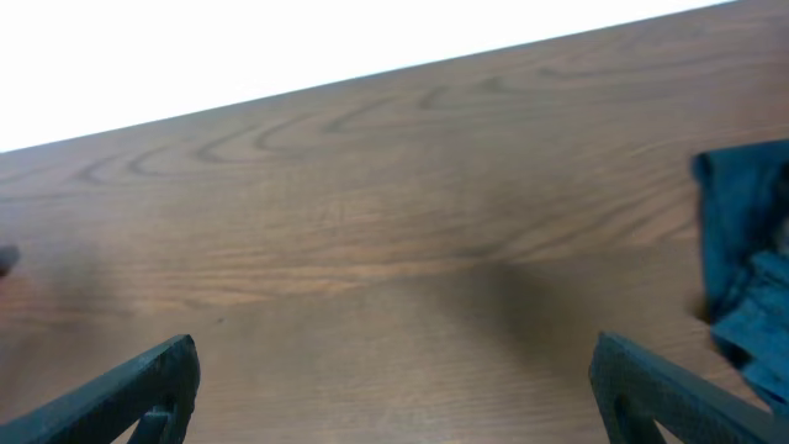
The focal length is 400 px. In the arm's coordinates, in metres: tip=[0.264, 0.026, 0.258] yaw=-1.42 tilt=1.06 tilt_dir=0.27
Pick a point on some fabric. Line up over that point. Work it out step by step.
Fabric: at (741, 173)
Going straight down, the gripper lands: below the picture
Gap right in the picture ~ 0.286 m
Gap up in the picture ~ 0.230 m
Picture right, in the arm's axes = (cos(yaw), sin(yaw)) = (cos(-1.42), sin(-1.42)) = (0.150, -0.989)
Picture up, in the arm's axes = (-sin(yaw), cos(yaw)) = (0.989, 0.150)
Move = gap right * picture right + gap up * picture up = 0.286 * (0.150, -0.989) + 0.230 * (0.989, 0.150) = (0.270, -0.248) m
Target = tip + move = (0.264, 0.026) + (0.270, -0.248) = (0.534, -0.222) m
Length of the move = sqrt(0.270**2 + (-0.248)**2) = 0.367 m
Lined up before moving (within 0.02 m)? 0.367 >= 0.02, so no
